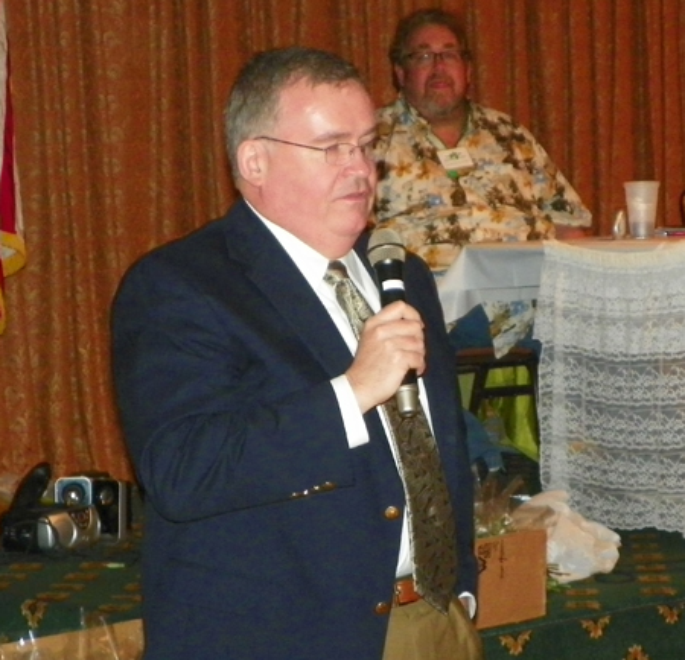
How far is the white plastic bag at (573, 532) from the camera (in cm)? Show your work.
Edges: (539, 493), (597, 573)
Real span ≈ 27.1 cm
Span in the image = √((597 - 539)² + (573 - 493)²) = 99 px
Focal length ≈ 1320 px
Depth = focal length · real span / span in the image = 1320 · 27.1 / 99 = 361.3 cm
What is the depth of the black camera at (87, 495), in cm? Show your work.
Edges: (54, 502), (130, 502)
Real span ≈ 23.5 cm
Span in the image = 130 - 54 = 76 px
Depth = focal length · real span / span in the image = 1320 · 23.5 / 76 = 408.2 cm
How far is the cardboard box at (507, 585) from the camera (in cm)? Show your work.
Edges: (511, 531), (511, 624)
Real span ≈ 22.5 cm
Span in the image = 624 - 531 = 93 px
Depth = focal length · real span / span in the image = 1320 · 22.5 / 93 = 319.4 cm
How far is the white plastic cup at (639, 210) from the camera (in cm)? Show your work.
Edges: (641, 180), (641, 239)
Real span ≈ 18.2 cm
Span in the image = 239 - 180 = 59 px
Depth = focal length · real span / span in the image = 1320 · 18.2 / 59 = 407.2 cm
